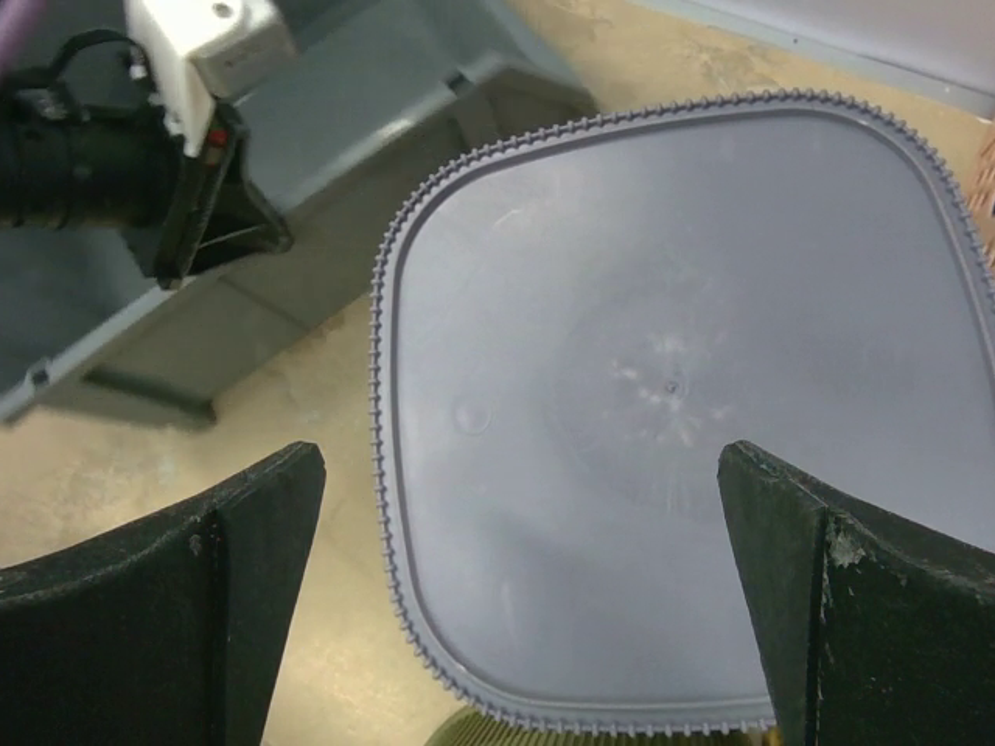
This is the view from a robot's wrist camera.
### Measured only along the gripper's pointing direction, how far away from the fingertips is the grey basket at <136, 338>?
Around 20.8 centimetres

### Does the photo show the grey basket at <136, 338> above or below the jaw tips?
Above

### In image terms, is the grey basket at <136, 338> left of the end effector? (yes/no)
Yes

